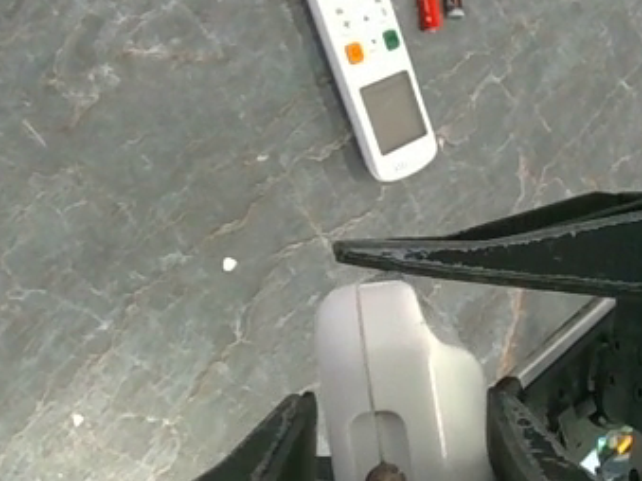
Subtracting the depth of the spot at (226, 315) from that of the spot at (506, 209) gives 120 mm.
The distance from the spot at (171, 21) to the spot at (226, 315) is 136 mm.
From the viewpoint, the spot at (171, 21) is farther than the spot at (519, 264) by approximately 218 mm.
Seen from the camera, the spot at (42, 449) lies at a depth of 343 mm.
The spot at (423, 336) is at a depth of 99 mm.
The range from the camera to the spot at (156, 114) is 380 mm.
